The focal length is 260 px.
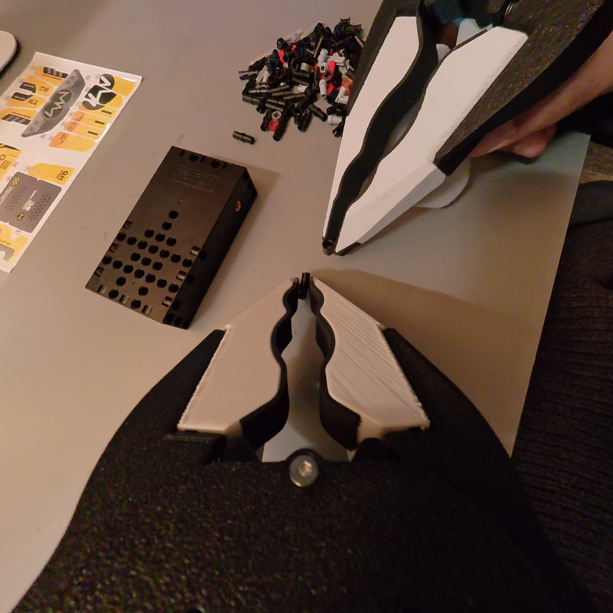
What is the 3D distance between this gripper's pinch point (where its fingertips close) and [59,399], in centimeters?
16.9

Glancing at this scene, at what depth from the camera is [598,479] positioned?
0.369ft

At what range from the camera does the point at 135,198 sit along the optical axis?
0.630ft

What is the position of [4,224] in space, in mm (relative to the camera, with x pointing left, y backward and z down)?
(233, -199, -63)

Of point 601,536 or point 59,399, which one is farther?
point 59,399

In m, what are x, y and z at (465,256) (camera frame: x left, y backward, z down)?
(-0.095, -0.153, -0.030)

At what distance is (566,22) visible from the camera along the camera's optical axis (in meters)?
0.075

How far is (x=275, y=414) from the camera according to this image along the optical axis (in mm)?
70

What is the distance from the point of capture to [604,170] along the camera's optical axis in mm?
591

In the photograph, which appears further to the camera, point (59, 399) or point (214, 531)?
point (59, 399)

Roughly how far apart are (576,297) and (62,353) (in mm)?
308

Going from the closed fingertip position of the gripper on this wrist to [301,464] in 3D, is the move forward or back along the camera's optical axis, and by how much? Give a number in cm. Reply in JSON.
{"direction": "back", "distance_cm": 9.9}

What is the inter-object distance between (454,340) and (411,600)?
4.98 inches

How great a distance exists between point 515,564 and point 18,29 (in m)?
0.507

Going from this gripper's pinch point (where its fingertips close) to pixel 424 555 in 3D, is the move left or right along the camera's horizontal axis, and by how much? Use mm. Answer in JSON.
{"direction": "right", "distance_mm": 19}

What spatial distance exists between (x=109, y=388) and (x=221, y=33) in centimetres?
30.1

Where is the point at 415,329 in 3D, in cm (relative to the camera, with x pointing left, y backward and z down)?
(-6.2, -14.6, 1.3)

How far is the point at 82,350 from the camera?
0.543ft

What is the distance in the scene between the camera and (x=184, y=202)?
0.155 meters

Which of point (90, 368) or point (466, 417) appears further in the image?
point (90, 368)

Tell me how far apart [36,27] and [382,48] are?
1.214 feet

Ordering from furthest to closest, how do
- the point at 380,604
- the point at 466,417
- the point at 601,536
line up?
the point at 601,536 > the point at 466,417 > the point at 380,604

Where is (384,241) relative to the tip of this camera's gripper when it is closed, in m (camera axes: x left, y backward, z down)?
(-0.049, -0.009, -0.026)

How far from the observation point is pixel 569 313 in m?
0.138

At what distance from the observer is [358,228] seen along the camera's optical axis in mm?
137

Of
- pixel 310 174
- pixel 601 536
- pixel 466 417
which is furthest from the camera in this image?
pixel 310 174

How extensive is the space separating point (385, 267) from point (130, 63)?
0.953ft
